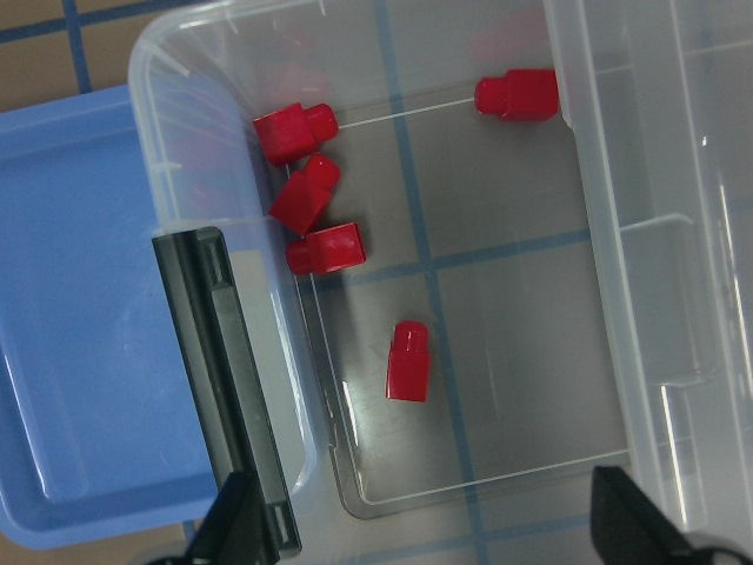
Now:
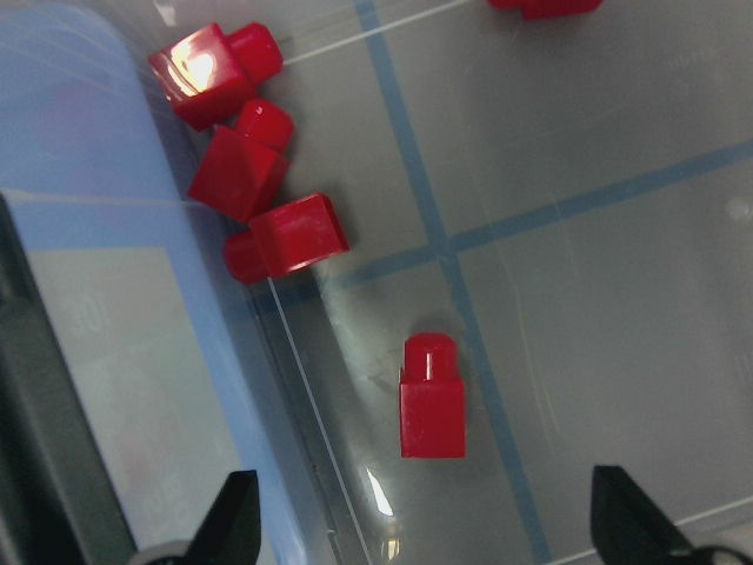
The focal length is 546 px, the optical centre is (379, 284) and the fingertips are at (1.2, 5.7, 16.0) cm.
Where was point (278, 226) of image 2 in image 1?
[325, 241]
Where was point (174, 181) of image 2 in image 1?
[260, 202]
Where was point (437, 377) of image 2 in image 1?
[413, 350]
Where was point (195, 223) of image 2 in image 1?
[270, 231]
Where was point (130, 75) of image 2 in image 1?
[238, 131]
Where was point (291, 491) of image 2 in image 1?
[312, 412]
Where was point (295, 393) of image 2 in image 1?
[318, 351]
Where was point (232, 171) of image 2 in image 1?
[299, 202]
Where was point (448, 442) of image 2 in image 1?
[415, 392]
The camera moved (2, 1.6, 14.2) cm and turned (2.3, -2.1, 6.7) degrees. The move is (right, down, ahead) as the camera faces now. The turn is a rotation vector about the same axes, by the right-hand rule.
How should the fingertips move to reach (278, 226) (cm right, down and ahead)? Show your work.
Same point in image 1: (325, 241)
Lens distortion: small
With the camera's turn undone = (325, 241) rotated by (-2.3, 2.1, -6.7) degrees = (342, 268)
Disparity in x = 342 - 278 = 64 px
Pixels from centre = 342 - 379 = -37 px
Depth = (focal length * move right - pixels from centre * move ahead) / disparity = (546 * 2 - (-37) * 14.2) / 64 = (1092 - (-525.4)) / 64 = 1617.4 / 64 = 25.3 cm
Right of the camera = (x - centre x) * depth / focal length = (278 - 379) * 25.3 / 546 = -4.7 cm
Down from the camera = (y - centre y) * depth / focal length = (226 - 284) * 25.3 / 546 = -2.7 cm
Offset = (right, down, depth) - fingertips = (-4.7, -2.7, 25.3) - (1.2, 5.7, 16.0) = (-5.9, -8.4, 9.3) cm
Would closing now pinch that exact spot? no
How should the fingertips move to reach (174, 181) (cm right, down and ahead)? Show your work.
Same point in image 1: (260, 202)
Lens distortion: small
With the camera's turn undone = (260, 202) rotated by (-2.3, 2.1, -6.7) degrees = (274, 238)
Disparity in x = 274 - 174 = 100 px
Pixels from centre = 274 - 379 = -105 px
Depth = (focal length * move right - pixels from centre * move ahead) / disparity = (546 * 2 - (-105) * 14.2) / 100 = (1092 - (-1491)) / 100 = 2583 / 100 = 25.8 cm
Right of the camera = (x - centre x) * depth / focal length = (174 - 379) * 25.8 / 546 = -9.7 cm
Down from the camera = (y - centre y) * depth / focal length = (181 - 284) * 25.8 / 546 = -4.9 cm
Offset = (right, down, depth) - fingertips = (-9.7, -4.9, 25.8) - (1.2, 5.7, 16.0) = (-10.9, -10.6, 9.8) cm
Would closing now pinch that exact spot? no
